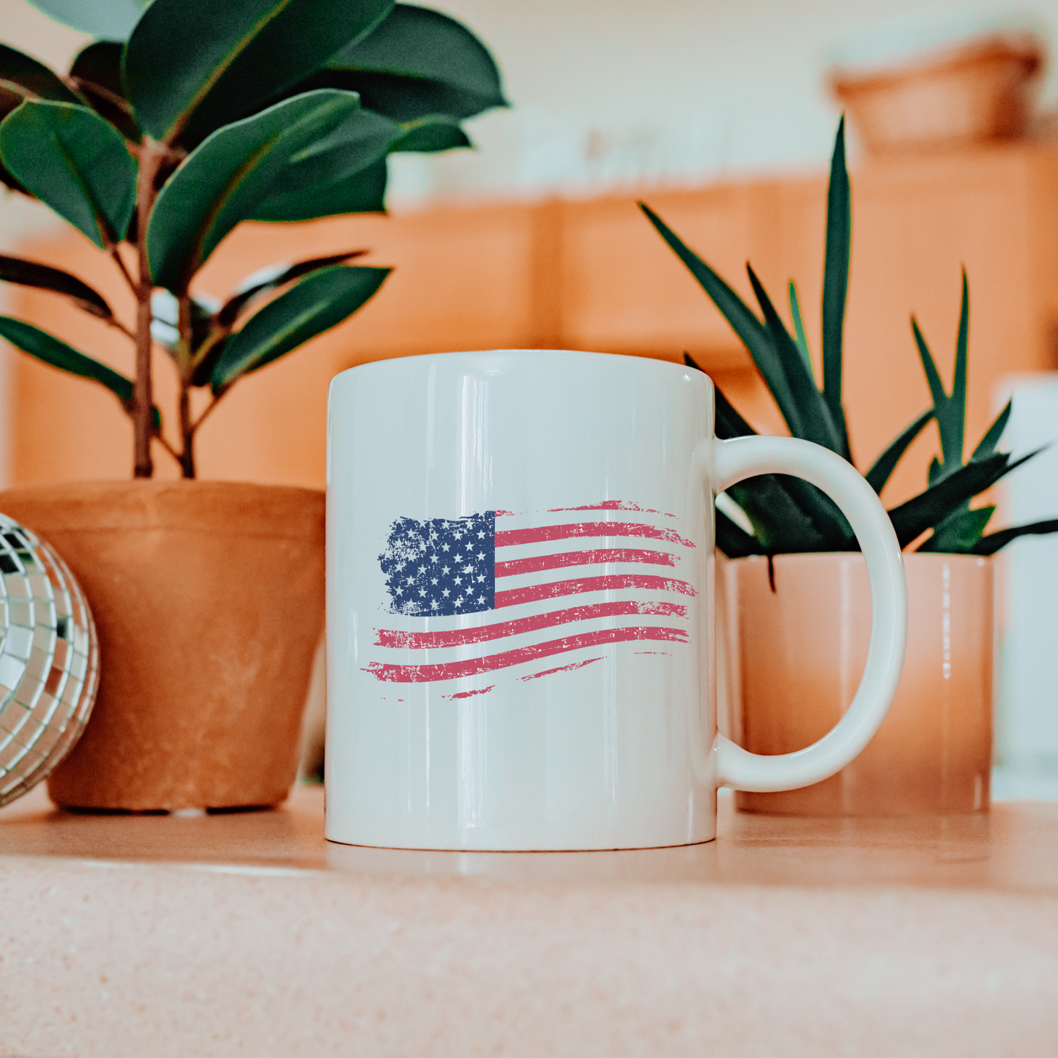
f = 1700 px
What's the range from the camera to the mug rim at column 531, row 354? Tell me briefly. Somewhere near 358mm.
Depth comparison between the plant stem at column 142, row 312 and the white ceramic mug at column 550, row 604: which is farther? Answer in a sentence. The plant stem sits farther back.
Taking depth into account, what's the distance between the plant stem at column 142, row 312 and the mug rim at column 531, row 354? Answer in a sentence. The distance is about 176mm.
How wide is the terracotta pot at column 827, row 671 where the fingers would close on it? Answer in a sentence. I'd put it at 84mm.
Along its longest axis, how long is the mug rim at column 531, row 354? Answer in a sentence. I'd guess 81mm.
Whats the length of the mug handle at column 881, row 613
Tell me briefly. 72mm end to end.
